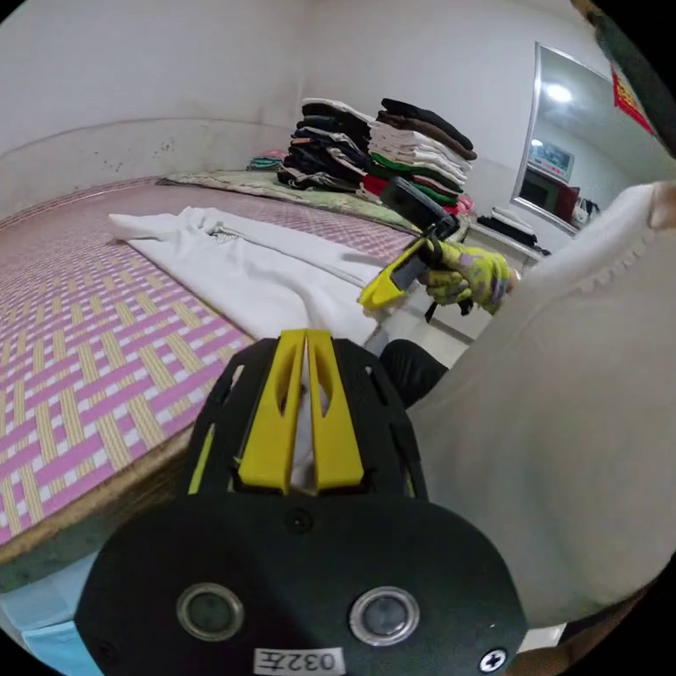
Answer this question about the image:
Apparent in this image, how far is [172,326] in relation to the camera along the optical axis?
0.696ft

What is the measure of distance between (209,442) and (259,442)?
0.016m

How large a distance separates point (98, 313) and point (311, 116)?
1260 millimetres

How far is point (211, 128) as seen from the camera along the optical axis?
1429 mm

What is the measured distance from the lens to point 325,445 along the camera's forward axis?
0.232 feet

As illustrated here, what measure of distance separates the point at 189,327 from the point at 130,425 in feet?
0.384

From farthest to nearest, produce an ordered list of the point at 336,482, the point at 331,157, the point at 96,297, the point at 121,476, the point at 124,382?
the point at 331,157, the point at 96,297, the point at 124,382, the point at 121,476, the point at 336,482

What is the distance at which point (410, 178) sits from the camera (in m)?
0.761

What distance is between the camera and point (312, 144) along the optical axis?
89.2cm

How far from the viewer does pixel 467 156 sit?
0.747m

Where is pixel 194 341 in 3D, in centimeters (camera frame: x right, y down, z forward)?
(-13.5, 0.4, 20.5)

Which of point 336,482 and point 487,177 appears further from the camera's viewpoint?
point 487,177

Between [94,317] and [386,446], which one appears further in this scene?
[94,317]

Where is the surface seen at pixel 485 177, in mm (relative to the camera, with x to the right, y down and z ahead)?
(1127, -1163, 1386)

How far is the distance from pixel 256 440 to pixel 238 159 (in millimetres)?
2609

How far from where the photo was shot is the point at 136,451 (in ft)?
0.380

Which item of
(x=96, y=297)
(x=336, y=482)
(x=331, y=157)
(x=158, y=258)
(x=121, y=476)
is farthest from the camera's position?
(x=331, y=157)

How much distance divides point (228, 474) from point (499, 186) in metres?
2.125

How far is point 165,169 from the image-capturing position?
1.404m

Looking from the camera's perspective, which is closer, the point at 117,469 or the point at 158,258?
the point at 117,469

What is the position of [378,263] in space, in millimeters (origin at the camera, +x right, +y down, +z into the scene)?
(75, -133, 424)

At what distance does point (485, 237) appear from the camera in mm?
1355

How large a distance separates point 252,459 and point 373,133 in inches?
43.41
